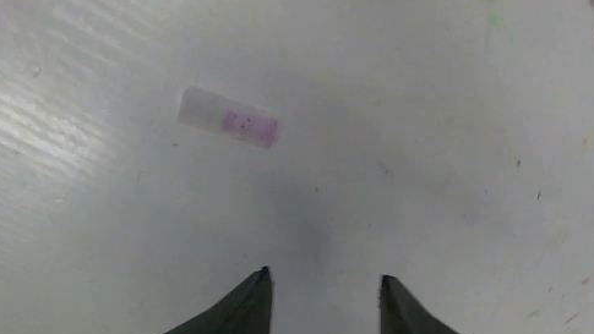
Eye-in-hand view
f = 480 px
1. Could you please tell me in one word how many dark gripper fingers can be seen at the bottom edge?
Two
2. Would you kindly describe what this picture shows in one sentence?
A small pale object with a pinkish-purple end lies on a light, speckled surface, with the dark tips of a gripper at the bottom edge.
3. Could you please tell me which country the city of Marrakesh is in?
Morocco
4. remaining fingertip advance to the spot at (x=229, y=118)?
Only counting the approach direction, the spot at (x=229, y=118) is forward of the fingertip plane by 8.1 cm.
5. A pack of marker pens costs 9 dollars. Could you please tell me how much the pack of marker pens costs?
The pack of marker pens costs 9 dollars.
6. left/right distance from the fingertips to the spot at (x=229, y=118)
To be in line with the spot at (x=229, y=118), the fingertips should slide 4.4 cm left.
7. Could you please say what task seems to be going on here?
Possibly reaching for a small item
